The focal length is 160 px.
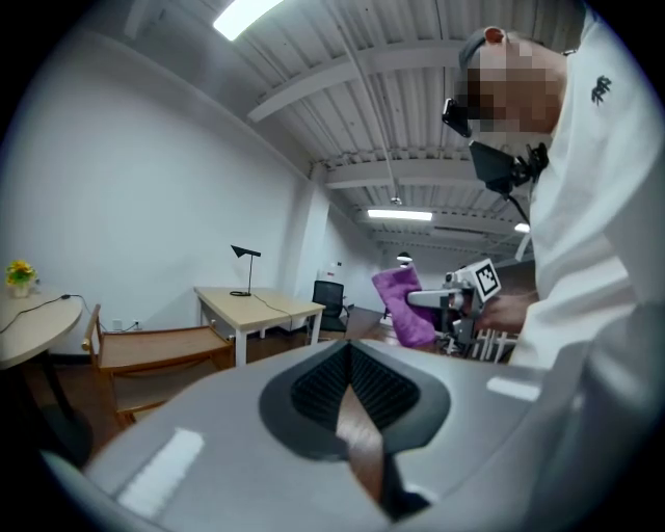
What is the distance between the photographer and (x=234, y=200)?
1.462 meters

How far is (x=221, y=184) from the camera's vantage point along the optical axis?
4.267ft

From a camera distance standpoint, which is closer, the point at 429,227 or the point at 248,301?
the point at 248,301

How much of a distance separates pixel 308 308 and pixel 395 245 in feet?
16.671

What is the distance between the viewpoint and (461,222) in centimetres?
322.0

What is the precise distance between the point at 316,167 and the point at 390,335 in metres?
3.518

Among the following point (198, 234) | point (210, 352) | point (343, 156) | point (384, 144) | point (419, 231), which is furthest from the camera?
point (419, 231)

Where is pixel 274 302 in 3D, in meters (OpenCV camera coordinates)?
(-0.545, 0.349, 1.362)

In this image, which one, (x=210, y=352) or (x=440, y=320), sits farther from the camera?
(x=210, y=352)

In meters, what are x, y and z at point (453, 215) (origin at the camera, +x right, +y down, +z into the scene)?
(2.960, -1.229, 3.258)

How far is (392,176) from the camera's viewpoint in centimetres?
183.3

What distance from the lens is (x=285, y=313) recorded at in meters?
1.150

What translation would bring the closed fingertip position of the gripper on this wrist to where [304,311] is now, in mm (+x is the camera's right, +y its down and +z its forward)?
(-265, 351, 1211)

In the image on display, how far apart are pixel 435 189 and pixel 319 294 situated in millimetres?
2781

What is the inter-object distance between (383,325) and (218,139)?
4.457m

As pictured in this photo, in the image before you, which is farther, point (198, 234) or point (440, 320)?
point (198, 234)

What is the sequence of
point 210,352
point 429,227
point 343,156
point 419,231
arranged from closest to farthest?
1. point 210,352
2. point 343,156
3. point 429,227
4. point 419,231

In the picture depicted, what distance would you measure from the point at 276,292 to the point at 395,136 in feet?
8.008

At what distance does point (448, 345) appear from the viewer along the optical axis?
230.9cm

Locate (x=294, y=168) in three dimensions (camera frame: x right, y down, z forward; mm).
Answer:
(-583, -1407, 2046)

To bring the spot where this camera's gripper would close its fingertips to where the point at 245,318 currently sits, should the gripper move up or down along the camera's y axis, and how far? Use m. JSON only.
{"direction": "down", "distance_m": 0.282}

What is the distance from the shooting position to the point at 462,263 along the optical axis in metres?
4.640

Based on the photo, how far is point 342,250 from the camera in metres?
3.963

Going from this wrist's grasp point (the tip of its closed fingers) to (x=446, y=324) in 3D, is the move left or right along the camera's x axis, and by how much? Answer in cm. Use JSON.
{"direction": "right", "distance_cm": 19.6}

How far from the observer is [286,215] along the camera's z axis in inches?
85.96

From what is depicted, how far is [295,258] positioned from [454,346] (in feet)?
10.280

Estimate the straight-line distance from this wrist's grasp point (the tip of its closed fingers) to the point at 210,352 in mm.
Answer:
829
